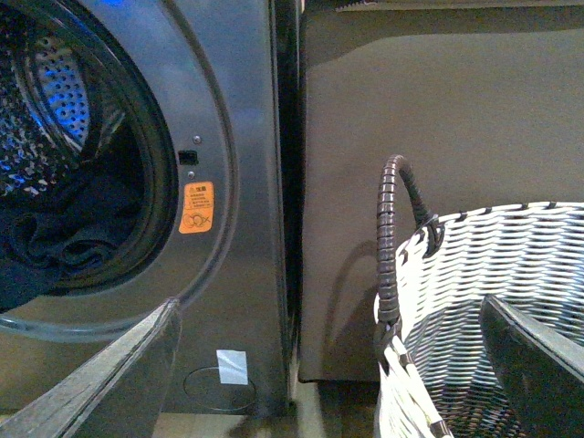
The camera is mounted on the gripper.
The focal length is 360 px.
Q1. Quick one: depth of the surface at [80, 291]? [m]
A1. 0.465 metres

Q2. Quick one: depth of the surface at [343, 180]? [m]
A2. 0.383 metres

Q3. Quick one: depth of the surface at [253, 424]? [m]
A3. 0.575 metres

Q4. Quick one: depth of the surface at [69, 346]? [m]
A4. 0.505 metres

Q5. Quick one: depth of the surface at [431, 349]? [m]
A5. 0.444 metres

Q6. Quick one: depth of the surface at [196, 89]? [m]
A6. 0.324 metres

